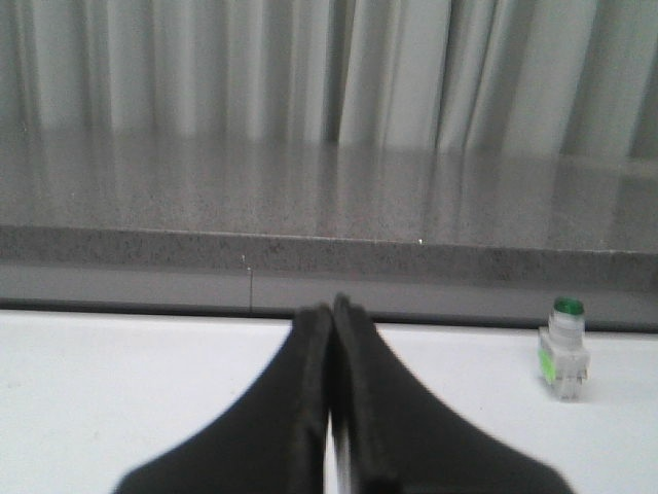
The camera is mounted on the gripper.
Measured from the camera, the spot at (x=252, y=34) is 105 centimeters away.
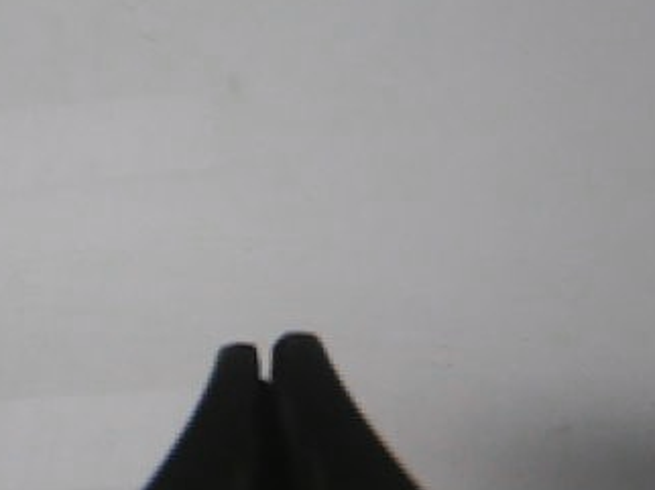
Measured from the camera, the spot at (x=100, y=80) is 35 centimeters away.
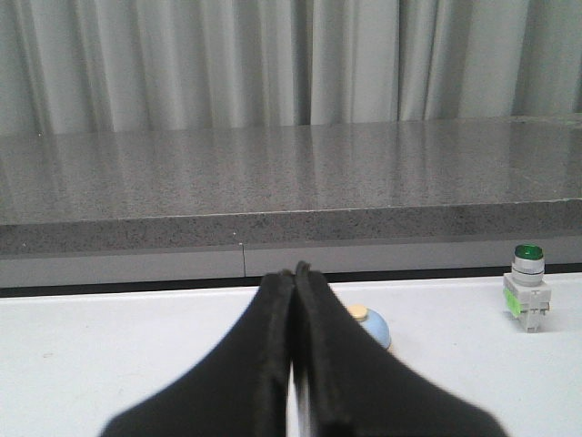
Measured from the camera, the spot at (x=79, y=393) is 39 centimeters away.
